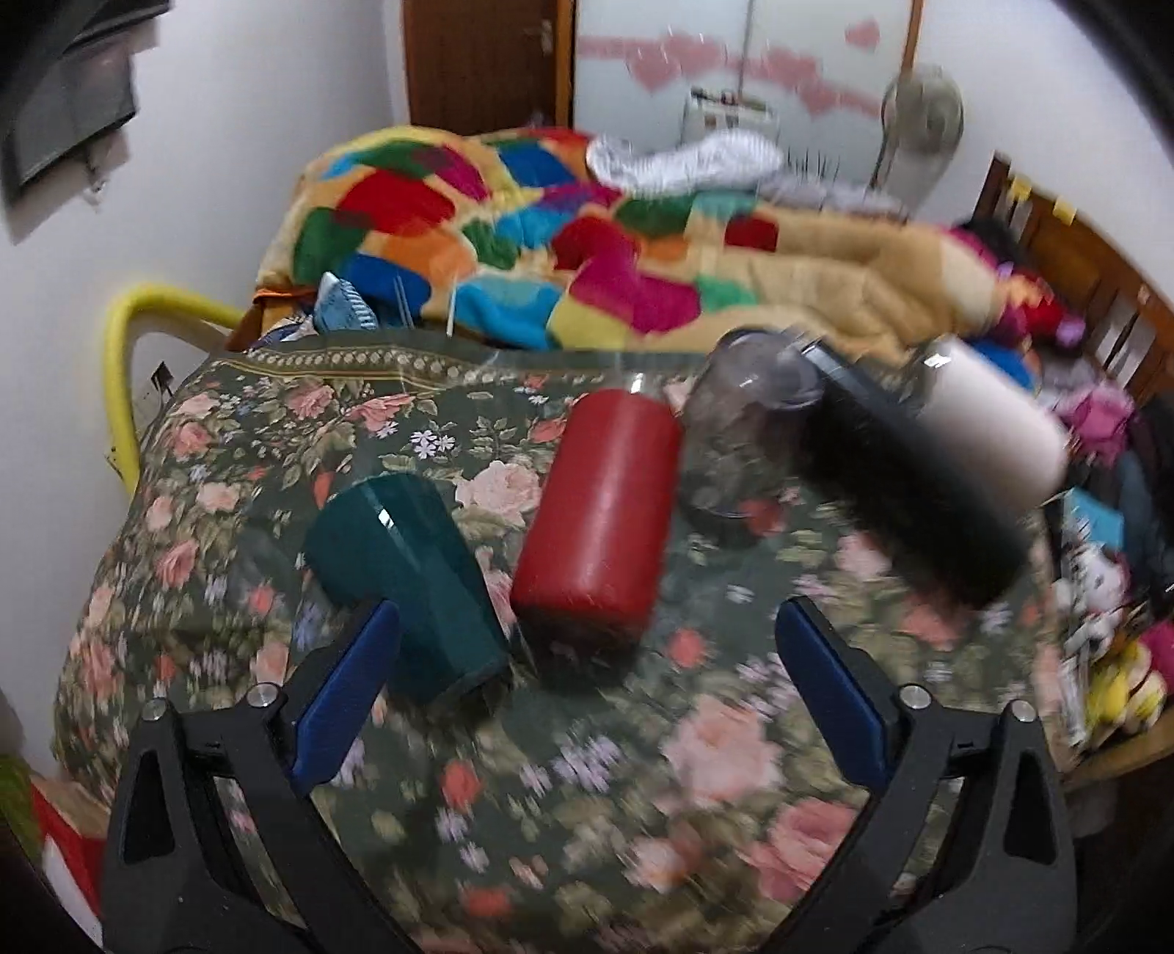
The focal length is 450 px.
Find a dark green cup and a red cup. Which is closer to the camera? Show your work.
Dark green cup: pixel (412, 580), depth ≈ 15.6 cm
Red cup: pixel (599, 514), depth ≈ 18.1 cm
Compare the depths: 15.6 < 18.1
Closer to the camera: dark green cup
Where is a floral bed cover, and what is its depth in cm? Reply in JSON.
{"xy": [588, 793], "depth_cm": 16.3}
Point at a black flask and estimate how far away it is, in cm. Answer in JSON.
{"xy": [918, 485], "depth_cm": 19.8}
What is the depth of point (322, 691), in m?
0.068
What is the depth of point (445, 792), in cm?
16.0
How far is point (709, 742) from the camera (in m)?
0.175
